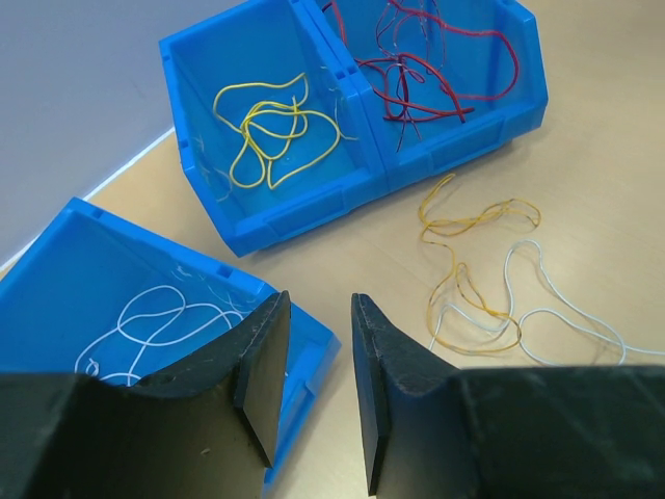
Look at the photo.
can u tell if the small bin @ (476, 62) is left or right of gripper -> right
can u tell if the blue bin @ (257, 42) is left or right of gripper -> left
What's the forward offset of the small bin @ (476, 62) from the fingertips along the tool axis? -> 32.0 cm
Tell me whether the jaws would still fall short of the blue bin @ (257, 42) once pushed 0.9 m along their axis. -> no
